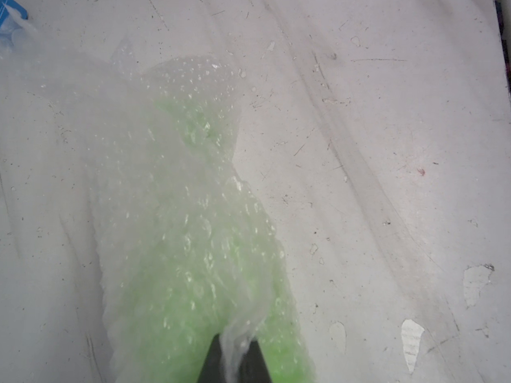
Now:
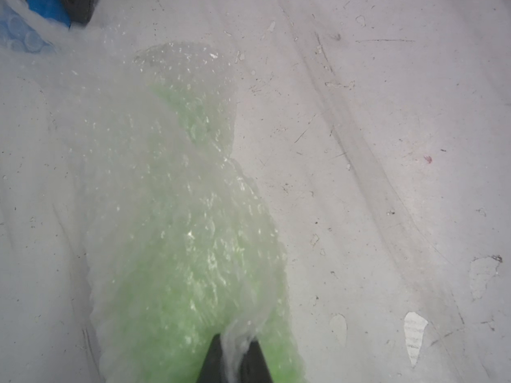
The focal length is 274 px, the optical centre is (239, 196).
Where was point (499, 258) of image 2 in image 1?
[491, 267]
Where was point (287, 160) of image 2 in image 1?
[286, 172]
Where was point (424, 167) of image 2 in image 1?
[417, 180]
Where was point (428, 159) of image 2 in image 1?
[422, 172]
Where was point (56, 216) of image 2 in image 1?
[63, 226]
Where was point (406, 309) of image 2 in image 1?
[403, 317]
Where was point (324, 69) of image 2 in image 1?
[321, 86]
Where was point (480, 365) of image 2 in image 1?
[475, 371]
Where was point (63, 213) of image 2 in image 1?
[69, 223]
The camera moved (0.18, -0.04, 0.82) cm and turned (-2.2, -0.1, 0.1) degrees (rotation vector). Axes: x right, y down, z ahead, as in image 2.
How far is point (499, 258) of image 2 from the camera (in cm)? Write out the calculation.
Match in image 1: (491, 267)
Lens distortion: small
Without the rotation = (491, 267) rotated by (2.2, 0.1, -0.1) degrees = (490, 256)
Parallax in x = 490 - 499 = -9 px, too small to triangulate
Depth: about 17.9 cm
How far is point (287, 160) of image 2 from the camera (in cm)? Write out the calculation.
Match in image 1: (286, 172)
Lens distortion: small
Without the rotation = (286, 172) rotated by (2.2, 0.1, -0.1) degrees = (287, 161)
Parallax in y = 161 - 160 = 1 px, too small to triangulate
Depth: about 21.6 cm
